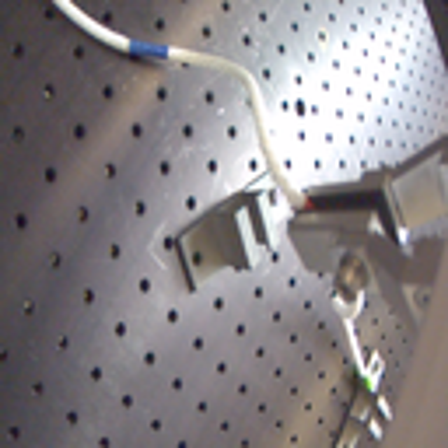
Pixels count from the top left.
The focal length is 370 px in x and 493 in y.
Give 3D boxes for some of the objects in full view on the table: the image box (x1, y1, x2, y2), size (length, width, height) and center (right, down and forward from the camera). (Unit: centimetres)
1. metal bracket: [178, 175, 280, 290], [8.1, 3.5, 2.8], [1.2, 0.4, 23.9] cm

